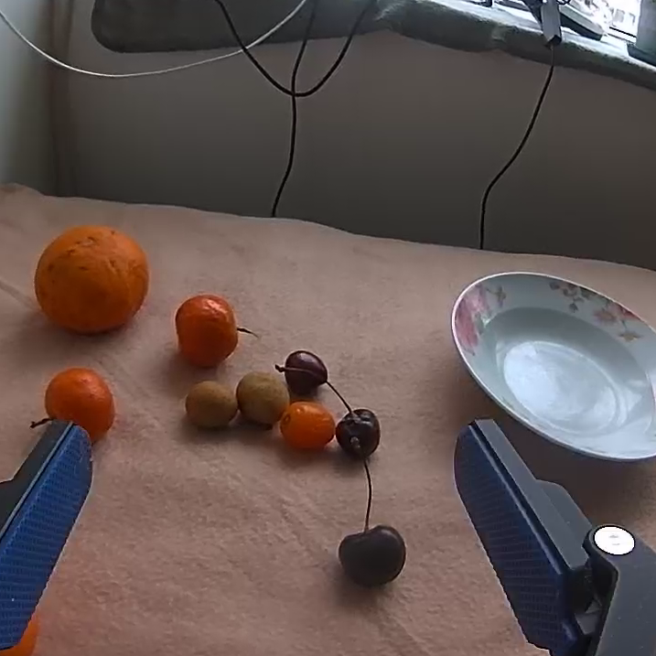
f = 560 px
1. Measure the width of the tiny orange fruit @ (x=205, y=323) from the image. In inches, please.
Around 1.4 inches
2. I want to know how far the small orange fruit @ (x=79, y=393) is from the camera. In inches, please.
Around 10.0 inches
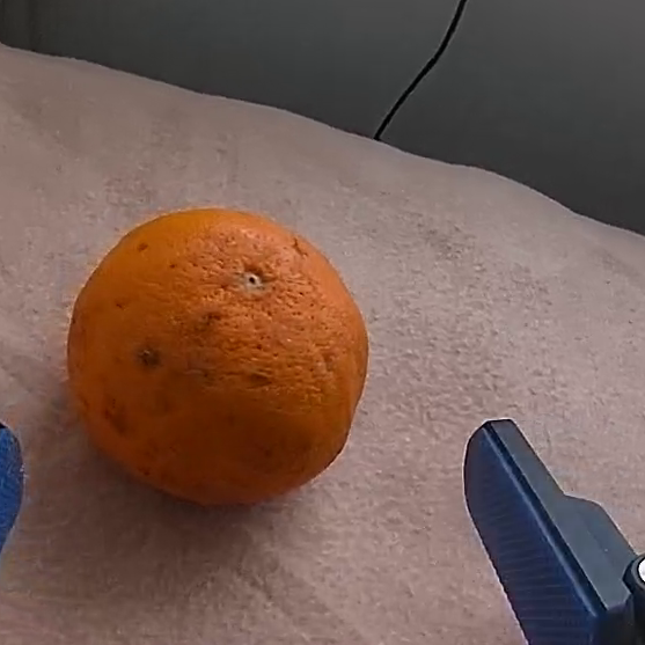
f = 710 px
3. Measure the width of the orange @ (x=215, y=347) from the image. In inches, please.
Around 2.7 inches
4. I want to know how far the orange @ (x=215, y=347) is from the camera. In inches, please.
Around 5.7 inches
